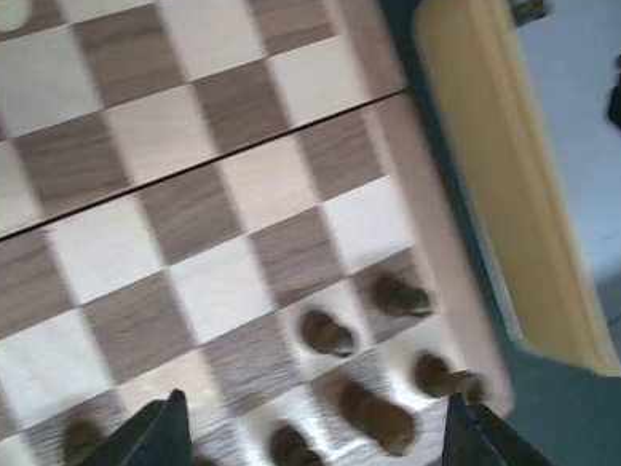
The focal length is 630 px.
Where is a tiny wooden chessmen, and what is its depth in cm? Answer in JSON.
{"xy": [385, 422], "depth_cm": 21.1}
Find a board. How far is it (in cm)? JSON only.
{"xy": [87, 213], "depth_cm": 20.5}
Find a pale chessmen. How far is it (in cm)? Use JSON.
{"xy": [2, 7], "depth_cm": 18.4}
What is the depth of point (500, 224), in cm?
27.5
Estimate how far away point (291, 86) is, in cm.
23.1
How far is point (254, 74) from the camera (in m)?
0.226
